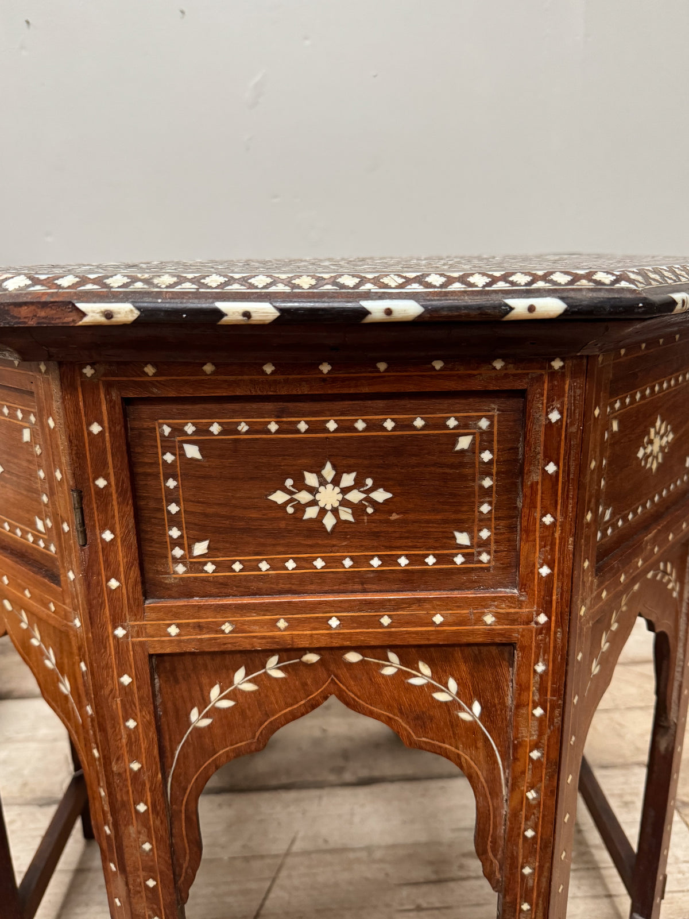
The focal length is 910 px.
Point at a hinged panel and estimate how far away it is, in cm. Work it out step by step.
Pixel: (328, 494)
Edges: (135, 497), (518, 489)
Apparent span = √((518 - 135)² + (497 - 489)²) = 383 px
Real span ≈ 16.5 cm
Distance = focal length · real span / apparent span = 910 · 16.5 / 383 = 39.2 cm
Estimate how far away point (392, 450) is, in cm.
38.7
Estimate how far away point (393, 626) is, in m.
0.41
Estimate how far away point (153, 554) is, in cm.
39.9
